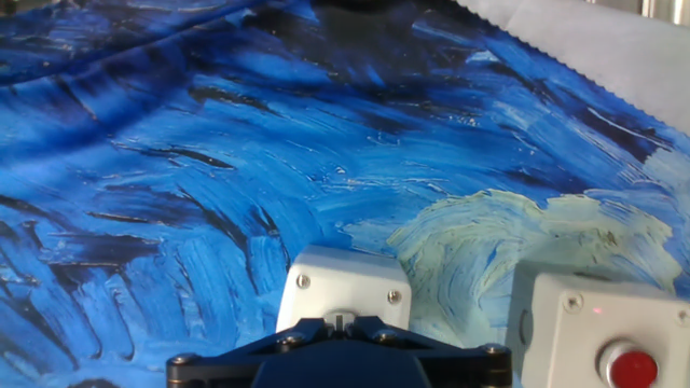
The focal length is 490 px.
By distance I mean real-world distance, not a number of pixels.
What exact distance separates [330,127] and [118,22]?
14.6cm

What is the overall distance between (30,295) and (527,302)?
346 mm

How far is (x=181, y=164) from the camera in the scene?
0.345 metres

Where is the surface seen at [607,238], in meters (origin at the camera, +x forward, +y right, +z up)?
(0.341, 0.181, -0.034)

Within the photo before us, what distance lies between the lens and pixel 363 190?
0.343 metres

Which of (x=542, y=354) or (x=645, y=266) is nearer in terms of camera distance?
(x=542, y=354)

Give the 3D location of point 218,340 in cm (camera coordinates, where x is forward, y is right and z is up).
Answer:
(35.3, -9.4, -10.9)

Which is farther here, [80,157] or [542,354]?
[80,157]

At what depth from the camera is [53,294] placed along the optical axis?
1.159 feet

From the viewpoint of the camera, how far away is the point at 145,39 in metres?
0.309

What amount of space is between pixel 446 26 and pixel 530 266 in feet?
0.565

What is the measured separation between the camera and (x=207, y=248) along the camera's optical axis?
1.143 feet

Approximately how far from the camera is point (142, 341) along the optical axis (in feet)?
1.162

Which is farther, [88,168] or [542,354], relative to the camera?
[88,168]

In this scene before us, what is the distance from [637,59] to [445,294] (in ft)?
0.668

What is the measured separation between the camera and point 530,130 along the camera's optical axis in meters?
0.337

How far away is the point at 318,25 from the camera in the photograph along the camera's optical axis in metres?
0.337

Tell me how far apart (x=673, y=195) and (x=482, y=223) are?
0.433ft

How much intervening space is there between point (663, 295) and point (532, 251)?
86 mm

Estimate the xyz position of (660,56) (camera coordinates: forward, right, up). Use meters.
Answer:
(0.323, 0.206, 0.088)

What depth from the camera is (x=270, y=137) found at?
0.342 metres
